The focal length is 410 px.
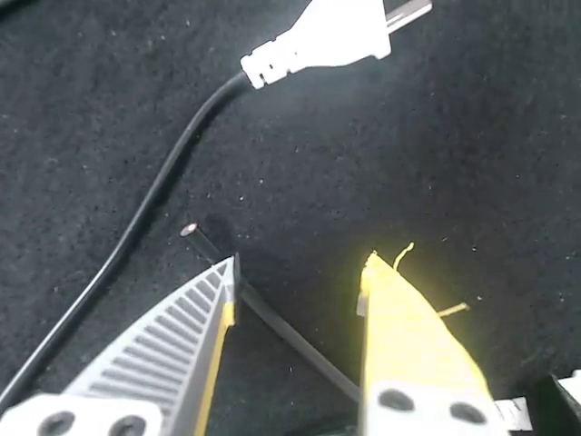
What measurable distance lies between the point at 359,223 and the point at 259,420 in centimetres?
6.9

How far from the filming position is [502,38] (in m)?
0.126

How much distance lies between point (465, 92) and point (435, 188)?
0.099ft

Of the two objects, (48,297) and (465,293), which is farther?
(465,293)

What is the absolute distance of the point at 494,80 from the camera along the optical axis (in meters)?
0.127

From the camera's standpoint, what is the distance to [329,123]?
12.1 cm

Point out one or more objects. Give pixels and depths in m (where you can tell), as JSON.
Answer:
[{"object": "white plug", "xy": [327, 36], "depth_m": 0.108}, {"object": "thin black cable", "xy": [290, 336]}]

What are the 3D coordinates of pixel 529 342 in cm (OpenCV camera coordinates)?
(8.5, 4.4, 14.1)

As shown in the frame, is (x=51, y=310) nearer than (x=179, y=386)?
No

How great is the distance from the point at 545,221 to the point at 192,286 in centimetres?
11.5

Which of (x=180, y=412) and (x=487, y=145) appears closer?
(x=180, y=412)

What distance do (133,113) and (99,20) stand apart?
25 millimetres

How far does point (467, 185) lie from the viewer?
13.0 cm

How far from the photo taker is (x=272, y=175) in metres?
0.121

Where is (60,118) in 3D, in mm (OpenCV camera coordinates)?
(-58, -25, 110)

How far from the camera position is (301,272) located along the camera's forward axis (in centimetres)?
12.6

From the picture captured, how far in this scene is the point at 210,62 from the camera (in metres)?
0.113

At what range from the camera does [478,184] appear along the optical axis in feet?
0.429
